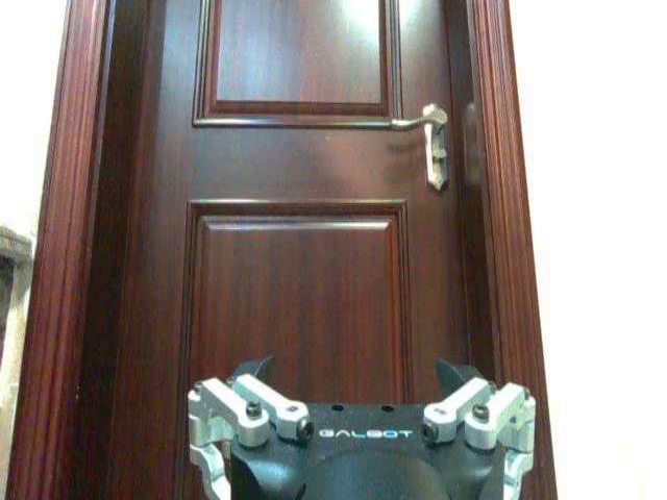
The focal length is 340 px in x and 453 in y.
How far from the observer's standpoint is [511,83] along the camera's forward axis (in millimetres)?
648

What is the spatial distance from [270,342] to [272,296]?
2.69 inches

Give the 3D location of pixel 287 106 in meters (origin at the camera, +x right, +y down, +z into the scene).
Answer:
(-0.116, -0.243, 0.747)

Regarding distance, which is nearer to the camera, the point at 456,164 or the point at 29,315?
the point at 29,315

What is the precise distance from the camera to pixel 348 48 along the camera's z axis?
30.72 inches

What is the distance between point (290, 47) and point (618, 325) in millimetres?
779

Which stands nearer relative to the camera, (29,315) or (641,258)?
(29,315)

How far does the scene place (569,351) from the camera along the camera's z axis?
597 mm

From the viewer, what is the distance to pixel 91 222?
0.581 meters

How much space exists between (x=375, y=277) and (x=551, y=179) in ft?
1.197

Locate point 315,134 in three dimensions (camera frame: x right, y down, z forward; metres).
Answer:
(-0.054, -0.195, 0.740)

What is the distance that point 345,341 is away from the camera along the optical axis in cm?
68.1

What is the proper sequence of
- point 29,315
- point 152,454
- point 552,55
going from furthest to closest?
point 552,55 → point 152,454 → point 29,315

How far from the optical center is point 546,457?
543 millimetres

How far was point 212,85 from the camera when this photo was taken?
0.743 meters

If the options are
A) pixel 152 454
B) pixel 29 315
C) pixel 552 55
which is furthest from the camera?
pixel 552 55

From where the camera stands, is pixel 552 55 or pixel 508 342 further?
pixel 552 55

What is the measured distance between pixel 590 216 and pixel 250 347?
67.8 centimetres

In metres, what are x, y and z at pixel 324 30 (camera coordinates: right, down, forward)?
(-0.035, -0.388, 0.784)

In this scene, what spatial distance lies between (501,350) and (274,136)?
545 millimetres

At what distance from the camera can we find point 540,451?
0.541m

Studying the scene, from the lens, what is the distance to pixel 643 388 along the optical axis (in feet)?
1.951

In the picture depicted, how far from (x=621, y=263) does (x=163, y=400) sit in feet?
2.897
